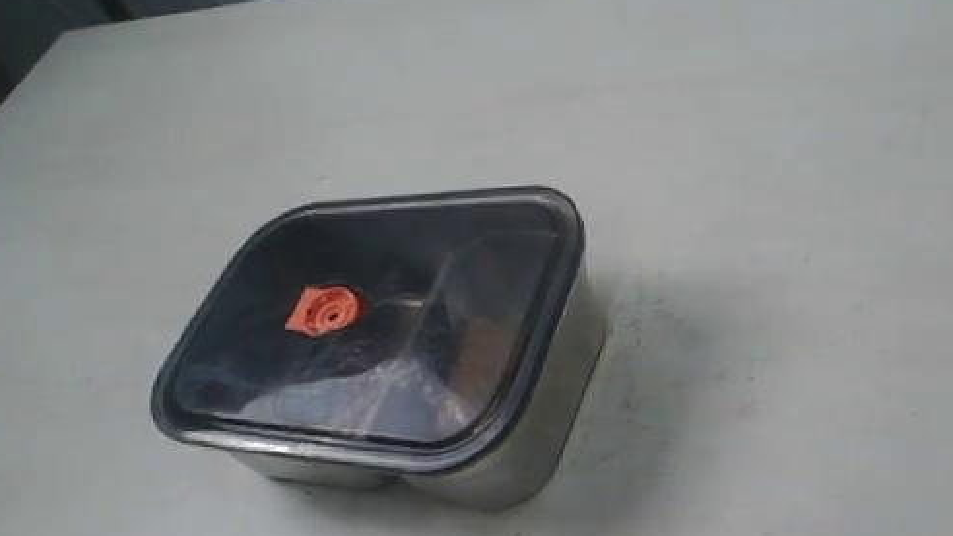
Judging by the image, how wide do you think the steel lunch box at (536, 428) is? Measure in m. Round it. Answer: 0.22 m
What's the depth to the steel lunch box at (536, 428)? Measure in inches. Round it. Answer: 17 in
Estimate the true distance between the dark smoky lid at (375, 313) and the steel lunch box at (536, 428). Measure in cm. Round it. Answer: 11 cm
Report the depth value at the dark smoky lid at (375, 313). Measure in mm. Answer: 467 mm
